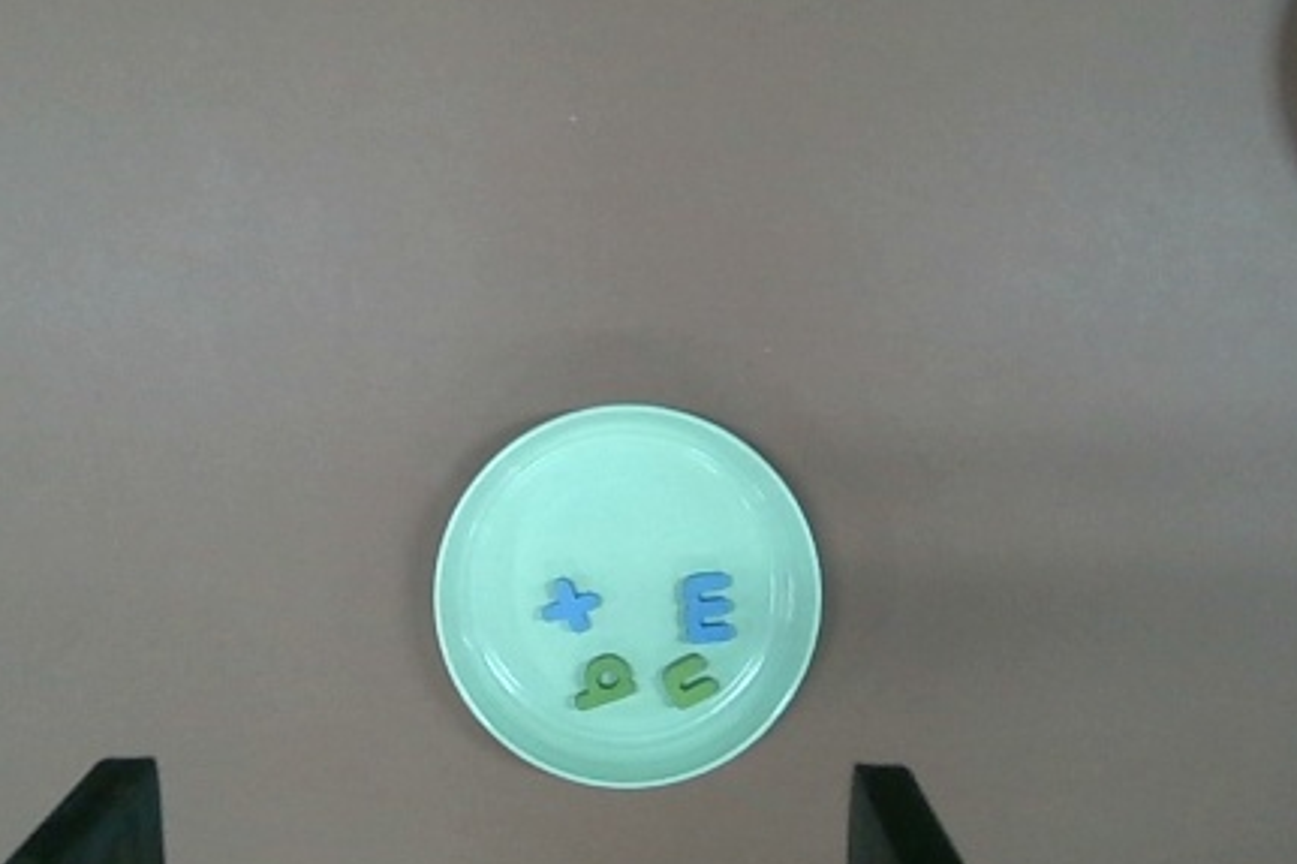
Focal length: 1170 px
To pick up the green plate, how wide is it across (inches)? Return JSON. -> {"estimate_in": 7.9}
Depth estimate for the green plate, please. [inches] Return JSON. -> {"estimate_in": 24.6}
